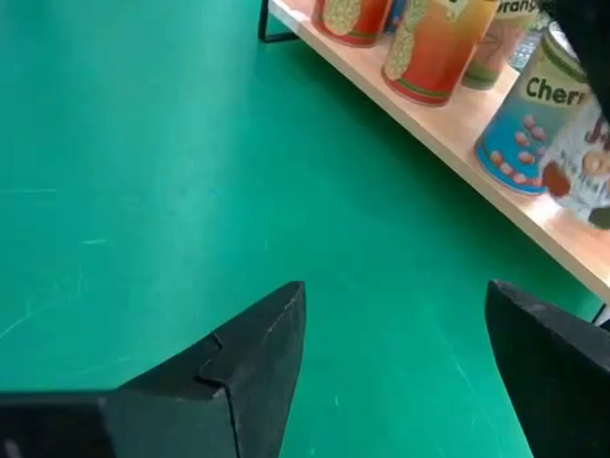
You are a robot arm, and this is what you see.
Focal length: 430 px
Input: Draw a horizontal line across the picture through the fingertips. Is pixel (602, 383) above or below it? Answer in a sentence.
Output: In the picture, pixel (602, 383) is below the fingertips.
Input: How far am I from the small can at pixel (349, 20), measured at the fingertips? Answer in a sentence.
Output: The gap from the gripper tips to the small can at pixel (349, 20) is around 32.0 centimetres.
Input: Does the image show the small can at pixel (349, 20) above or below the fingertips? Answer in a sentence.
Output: The small can at pixel (349, 20) appears above the fingertips in the image.
